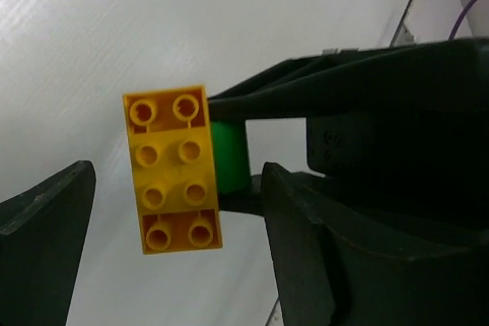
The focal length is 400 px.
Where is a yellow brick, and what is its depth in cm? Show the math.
Location: (166, 121)
Edges: (164, 91), (182, 250)
Span in the image = √((182 − 164)² + (250 − 91)²) = 160 px
Physical span ≈ 6.2 cm
Depth = focal length × physical span / span in the image = 400 × 6.2 / 160 = 15.5 cm
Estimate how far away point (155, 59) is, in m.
0.351
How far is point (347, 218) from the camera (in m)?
0.089
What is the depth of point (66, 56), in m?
0.302
